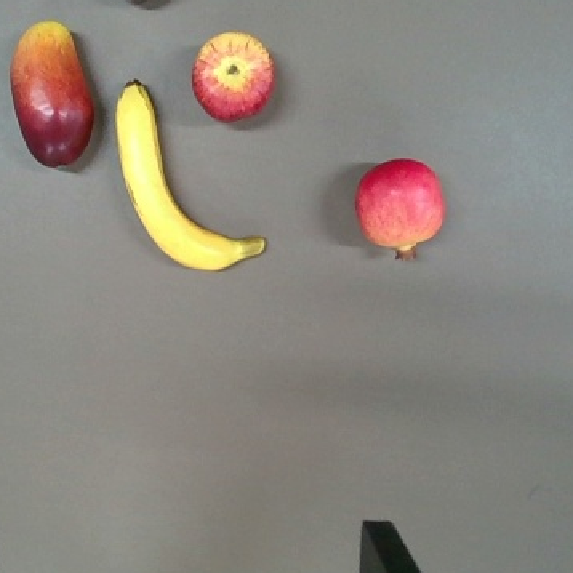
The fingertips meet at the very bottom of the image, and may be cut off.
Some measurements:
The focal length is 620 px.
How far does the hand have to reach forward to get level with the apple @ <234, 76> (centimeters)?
36.6

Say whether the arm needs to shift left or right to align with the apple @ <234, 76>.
right

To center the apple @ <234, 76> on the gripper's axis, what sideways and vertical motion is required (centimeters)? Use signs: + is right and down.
2.4, -23.1

